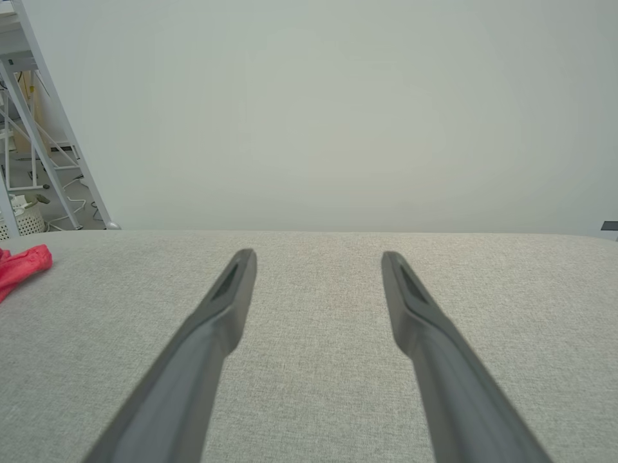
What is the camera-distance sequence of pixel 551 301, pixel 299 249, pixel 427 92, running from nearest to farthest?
pixel 551 301, pixel 299 249, pixel 427 92

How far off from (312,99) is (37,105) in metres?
2.885

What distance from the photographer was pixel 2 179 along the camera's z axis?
1027 mm

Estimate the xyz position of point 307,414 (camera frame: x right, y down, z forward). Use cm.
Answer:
(-0.1, 13.3, 22.8)

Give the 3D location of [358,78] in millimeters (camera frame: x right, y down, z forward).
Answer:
(86, -265, 540)

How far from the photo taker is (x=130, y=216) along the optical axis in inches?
32.71

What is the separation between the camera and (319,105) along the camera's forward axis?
578 millimetres

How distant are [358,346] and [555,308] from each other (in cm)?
20.0

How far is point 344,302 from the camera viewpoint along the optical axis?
326 millimetres

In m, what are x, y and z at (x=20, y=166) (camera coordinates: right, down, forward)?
(-2.088, -0.469, 2.200)

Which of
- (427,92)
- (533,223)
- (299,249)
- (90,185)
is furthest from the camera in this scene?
(90,185)

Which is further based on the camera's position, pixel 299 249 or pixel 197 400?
pixel 299 249

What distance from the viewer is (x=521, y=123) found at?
20.62 inches

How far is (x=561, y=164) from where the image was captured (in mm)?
544

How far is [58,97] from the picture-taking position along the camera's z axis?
2.260 ft

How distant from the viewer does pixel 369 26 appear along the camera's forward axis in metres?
0.498

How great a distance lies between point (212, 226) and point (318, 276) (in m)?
0.478

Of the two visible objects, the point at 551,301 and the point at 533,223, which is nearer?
the point at 551,301

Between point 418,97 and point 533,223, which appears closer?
point 418,97

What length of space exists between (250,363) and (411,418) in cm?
13.2

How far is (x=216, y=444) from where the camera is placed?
214 millimetres

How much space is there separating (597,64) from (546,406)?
1.711 ft

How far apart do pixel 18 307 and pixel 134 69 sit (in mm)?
490
